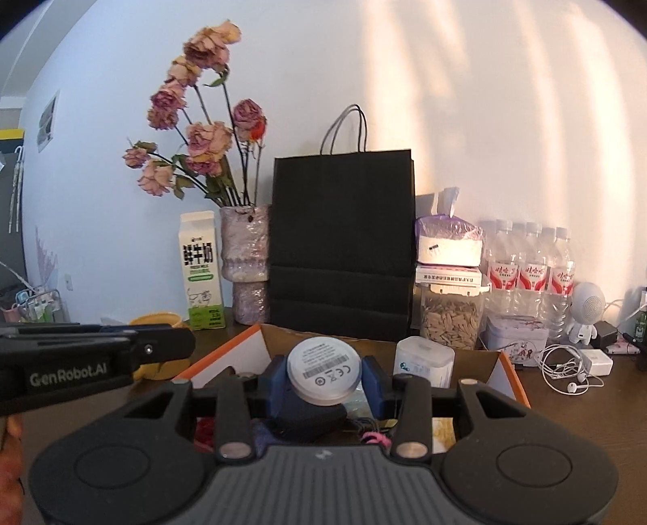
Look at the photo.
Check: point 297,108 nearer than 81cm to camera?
Yes
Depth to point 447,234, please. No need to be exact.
Roughly 41cm
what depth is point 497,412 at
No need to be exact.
Roughly 7cm
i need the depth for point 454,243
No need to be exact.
Roughly 41cm
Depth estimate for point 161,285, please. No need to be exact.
Roughly 84cm
